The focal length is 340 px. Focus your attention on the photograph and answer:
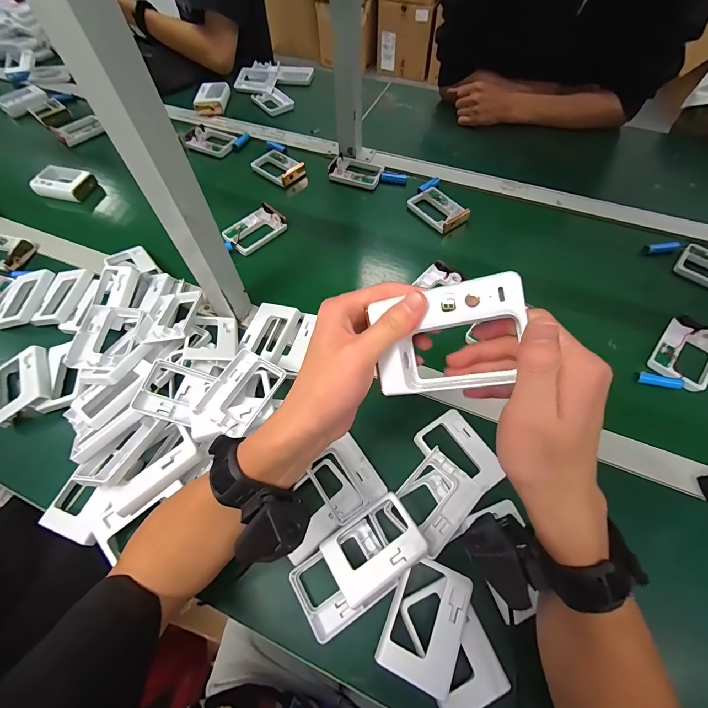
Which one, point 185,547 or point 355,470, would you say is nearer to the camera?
point 185,547

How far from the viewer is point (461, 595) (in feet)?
1.054

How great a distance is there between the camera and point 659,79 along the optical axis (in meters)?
0.707

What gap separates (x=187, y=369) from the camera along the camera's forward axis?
0.435m

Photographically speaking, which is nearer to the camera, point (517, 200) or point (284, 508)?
point (284, 508)

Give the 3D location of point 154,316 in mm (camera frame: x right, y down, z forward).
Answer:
(-280, -52, 481)

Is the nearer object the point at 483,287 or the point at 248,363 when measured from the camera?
the point at 483,287

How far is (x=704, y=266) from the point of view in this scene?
55.6cm

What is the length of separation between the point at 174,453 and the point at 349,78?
2.129 feet

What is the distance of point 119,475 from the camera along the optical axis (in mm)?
354

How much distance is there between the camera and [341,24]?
0.531 meters

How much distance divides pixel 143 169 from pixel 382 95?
785mm

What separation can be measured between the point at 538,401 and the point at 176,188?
0.359m

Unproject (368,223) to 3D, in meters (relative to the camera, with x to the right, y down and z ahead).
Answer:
(0.028, -0.249, 0.654)

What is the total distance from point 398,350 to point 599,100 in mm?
844

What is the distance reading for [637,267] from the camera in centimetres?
56.6

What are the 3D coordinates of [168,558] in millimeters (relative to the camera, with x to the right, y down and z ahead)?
(-145, 160, 269)

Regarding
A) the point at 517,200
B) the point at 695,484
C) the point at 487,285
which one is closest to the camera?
the point at 487,285

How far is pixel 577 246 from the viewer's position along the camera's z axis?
601 mm

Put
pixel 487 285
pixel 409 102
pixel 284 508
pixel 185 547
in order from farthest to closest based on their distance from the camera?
pixel 409 102, pixel 185 547, pixel 284 508, pixel 487 285

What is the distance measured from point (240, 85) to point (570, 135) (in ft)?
2.627

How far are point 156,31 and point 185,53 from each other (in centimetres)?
6.8

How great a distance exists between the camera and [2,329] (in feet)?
1.690
